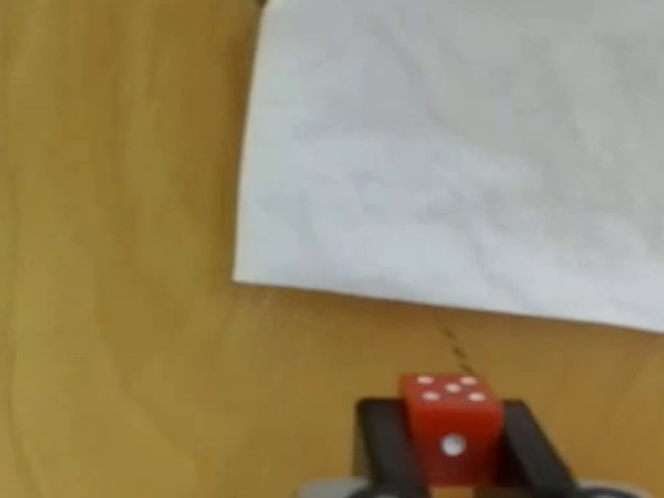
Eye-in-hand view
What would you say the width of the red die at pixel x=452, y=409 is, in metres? about 0.015 m
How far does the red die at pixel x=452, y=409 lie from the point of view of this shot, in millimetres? about 157 mm
